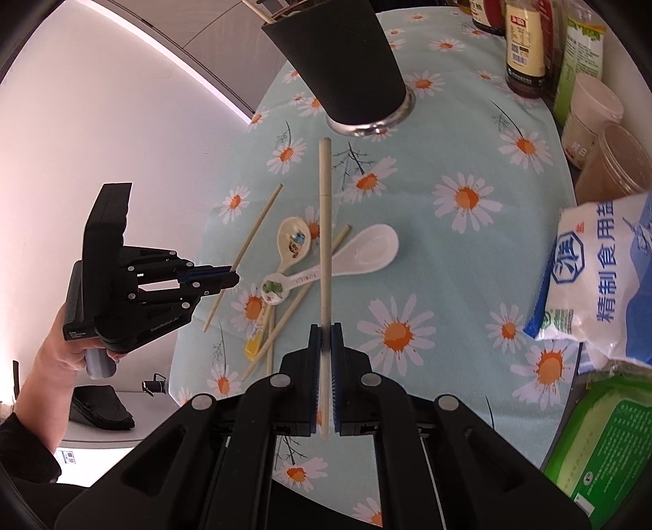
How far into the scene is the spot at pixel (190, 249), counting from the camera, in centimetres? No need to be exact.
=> 142 centimetres
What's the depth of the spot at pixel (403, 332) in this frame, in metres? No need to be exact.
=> 0.19 metres
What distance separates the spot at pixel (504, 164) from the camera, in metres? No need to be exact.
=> 0.17 metres
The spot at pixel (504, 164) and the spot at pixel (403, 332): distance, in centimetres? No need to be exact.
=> 18 centimetres
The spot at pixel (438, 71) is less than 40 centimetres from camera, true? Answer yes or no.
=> Yes
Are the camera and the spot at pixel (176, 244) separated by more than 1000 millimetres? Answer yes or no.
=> Yes
